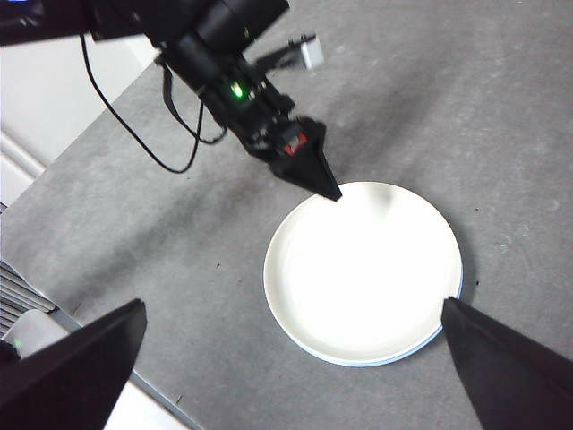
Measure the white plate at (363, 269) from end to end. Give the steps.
Real size ≈ 20.5 cm
Opposite edges: (264, 274), (461, 274)
Apparent size = 461 - 264 = 197 px
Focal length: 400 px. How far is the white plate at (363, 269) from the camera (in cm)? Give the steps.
Depth = focal length * real size / apparent size = 400 * 20.5 / 197 = 41.6 cm
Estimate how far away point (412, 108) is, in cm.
55.4
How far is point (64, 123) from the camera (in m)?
1.366
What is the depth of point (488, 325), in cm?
10.1
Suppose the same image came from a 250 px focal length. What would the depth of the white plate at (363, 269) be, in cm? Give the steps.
Depth = focal length * real size / apparent size = 250 * 20.5 / 197 = 26.0 cm
